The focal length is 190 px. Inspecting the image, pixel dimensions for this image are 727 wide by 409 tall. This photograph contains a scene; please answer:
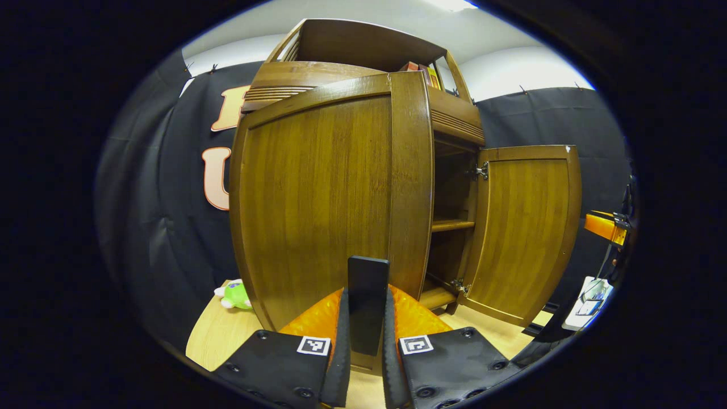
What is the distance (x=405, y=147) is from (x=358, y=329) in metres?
0.167

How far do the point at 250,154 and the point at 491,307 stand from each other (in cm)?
65.1

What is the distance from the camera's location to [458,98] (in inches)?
13.96

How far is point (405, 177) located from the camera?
0.136 metres

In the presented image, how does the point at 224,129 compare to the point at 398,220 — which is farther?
the point at 224,129

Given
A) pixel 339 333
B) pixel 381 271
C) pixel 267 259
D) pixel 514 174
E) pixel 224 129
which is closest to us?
pixel 339 333

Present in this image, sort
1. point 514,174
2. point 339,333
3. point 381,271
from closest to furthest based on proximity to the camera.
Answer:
point 339,333 < point 381,271 < point 514,174

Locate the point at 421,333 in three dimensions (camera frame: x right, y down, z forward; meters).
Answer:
(0.029, 0.071, 0.066)

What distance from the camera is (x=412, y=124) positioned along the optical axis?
0.417 ft

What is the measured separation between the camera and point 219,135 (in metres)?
0.536

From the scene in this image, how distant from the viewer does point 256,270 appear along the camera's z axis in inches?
8.89

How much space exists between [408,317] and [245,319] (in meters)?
0.596

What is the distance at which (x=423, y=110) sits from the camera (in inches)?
4.78

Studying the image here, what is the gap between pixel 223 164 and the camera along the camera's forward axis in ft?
1.844

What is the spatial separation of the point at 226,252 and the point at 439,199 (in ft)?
3.008

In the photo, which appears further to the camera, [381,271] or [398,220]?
[398,220]

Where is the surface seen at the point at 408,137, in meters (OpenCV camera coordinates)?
(0.037, -0.062, 0.130)

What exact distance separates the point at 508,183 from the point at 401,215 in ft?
1.250

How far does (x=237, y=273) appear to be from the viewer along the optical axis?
2.165 ft

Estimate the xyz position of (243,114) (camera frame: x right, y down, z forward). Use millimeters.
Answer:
(-195, -173, 215)

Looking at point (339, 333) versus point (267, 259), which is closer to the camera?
point (339, 333)

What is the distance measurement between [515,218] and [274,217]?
1.576ft

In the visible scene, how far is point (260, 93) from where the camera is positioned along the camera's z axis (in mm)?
214
